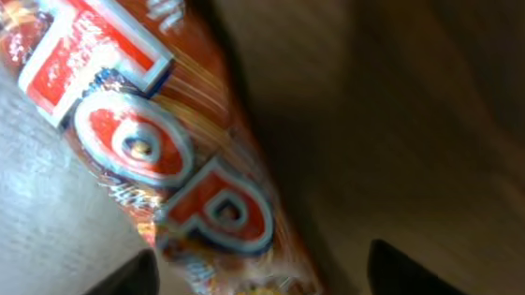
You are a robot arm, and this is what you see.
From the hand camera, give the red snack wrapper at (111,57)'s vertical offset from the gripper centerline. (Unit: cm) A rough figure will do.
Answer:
6 up
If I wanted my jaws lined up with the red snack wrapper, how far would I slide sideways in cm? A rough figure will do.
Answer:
3 to the left
